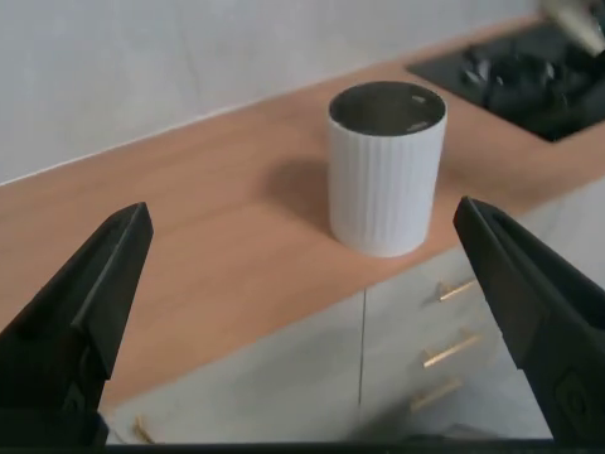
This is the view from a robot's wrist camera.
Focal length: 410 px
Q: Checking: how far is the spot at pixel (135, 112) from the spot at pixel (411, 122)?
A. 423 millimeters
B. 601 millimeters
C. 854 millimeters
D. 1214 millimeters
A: B
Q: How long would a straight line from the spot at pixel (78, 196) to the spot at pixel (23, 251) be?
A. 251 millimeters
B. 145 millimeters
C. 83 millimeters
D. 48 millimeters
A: B
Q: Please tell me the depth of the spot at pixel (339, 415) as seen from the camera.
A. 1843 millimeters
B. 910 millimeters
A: B
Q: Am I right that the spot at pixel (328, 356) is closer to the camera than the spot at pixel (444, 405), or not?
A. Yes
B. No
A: A
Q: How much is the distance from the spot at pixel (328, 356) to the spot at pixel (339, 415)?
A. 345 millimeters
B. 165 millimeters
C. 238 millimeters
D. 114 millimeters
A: A
